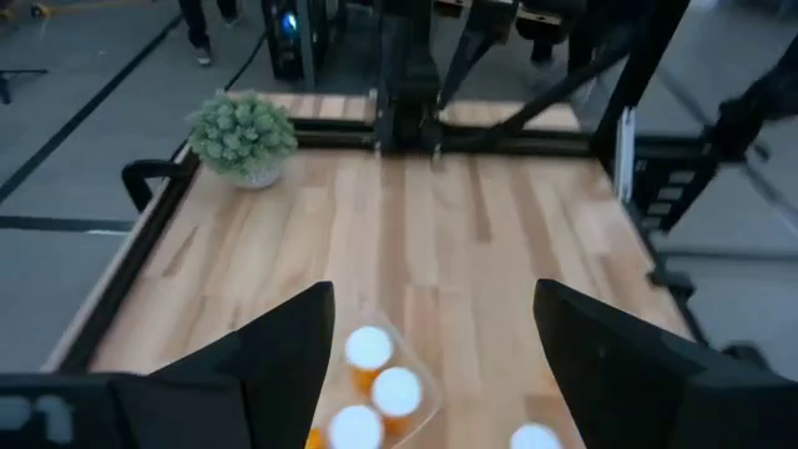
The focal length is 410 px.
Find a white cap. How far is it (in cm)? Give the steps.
Pixel: (397, 386)
Edges: (372, 392), (422, 392)
Size in the image = 422 − 372 = 50 px
Actual size ≈ 4.7 cm
Distance = focal length × actual size / size in the image = 410 × 4.7 / 50 = 38.5 cm
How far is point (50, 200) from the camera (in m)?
1.784
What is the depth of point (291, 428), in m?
0.077
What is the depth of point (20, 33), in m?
2.897
